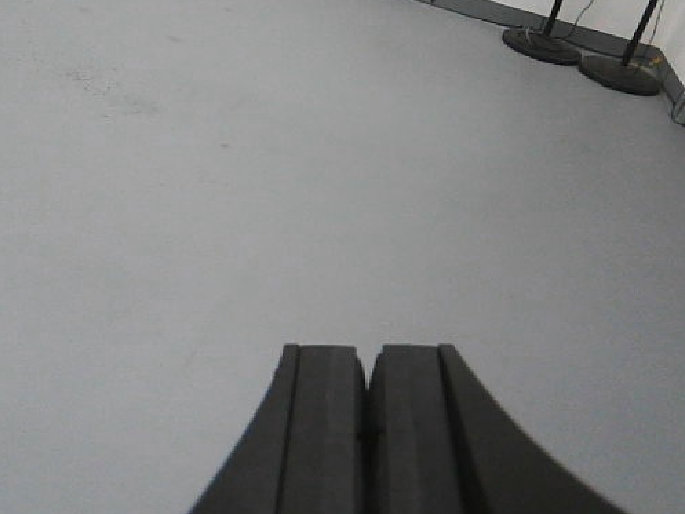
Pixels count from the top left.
distance from the surface at (636, 196) to the surface at (525, 26)?
[A] 5.4 feet
[B] 7.7 feet
[A] 5.4 feet
How far does the camera sit from the surface at (338, 423)?
[A] 0.2 feet
[B] 1.7 feet
[C] 0.8 feet
[D] 0.4 feet
[D] 0.4 feet
For this image, is the surface at (70, 252) less than 4 feet away from the camera?
[A] No
[B] Yes
[A] No
Estimate how far from the lens the surface at (525, 26) is.
[A] 7.0 feet
[B] 11.6 feet
[B] 11.6 feet
I want to know how far the surface at (649, 40) is from the camera.
[A] 24.2 feet
[B] 5.4 feet
[C] 11.4 feet
[C] 11.4 feet
Estimate the distance from the camera to the surface at (636, 196).
[A] 7.4 feet
[B] 10.5 feet
[C] 14.9 feet
[D] 21.2 feet
[A] 7.4 feet
How far is the surface at (626, 463) from me, looking through this camera?
[A] 2.7 feet
[B] 4.3 feet
[C] 1.7 feet
[B] 4.3 feet
